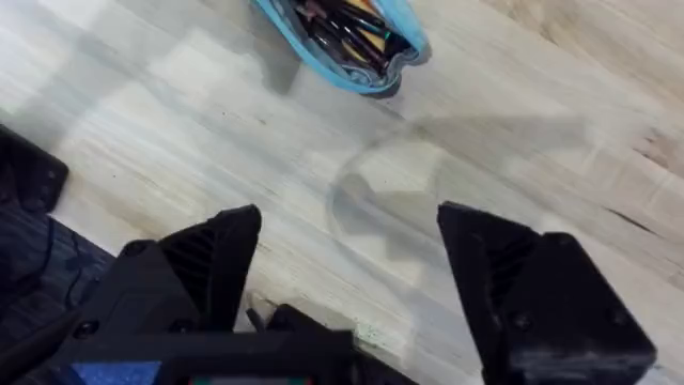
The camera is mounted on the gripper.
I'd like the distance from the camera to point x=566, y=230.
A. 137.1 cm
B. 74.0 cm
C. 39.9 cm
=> C
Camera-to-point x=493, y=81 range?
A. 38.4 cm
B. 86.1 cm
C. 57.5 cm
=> A
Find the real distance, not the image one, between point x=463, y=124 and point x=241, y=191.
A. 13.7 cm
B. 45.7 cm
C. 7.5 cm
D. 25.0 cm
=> D
